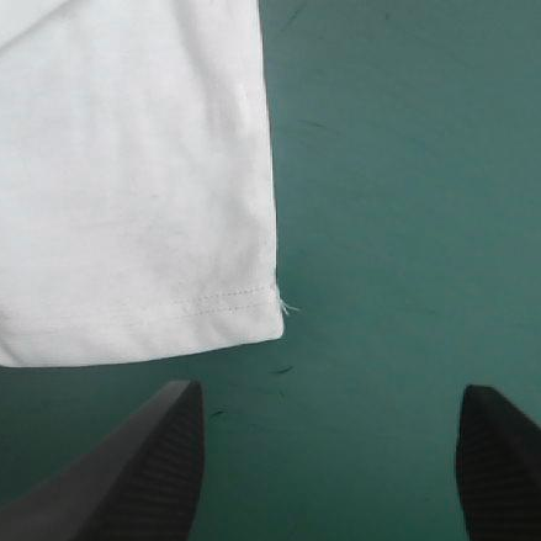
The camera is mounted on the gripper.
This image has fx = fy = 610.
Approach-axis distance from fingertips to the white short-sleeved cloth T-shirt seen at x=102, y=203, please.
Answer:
117 mm
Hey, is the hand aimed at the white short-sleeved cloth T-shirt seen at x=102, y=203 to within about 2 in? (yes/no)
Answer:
no
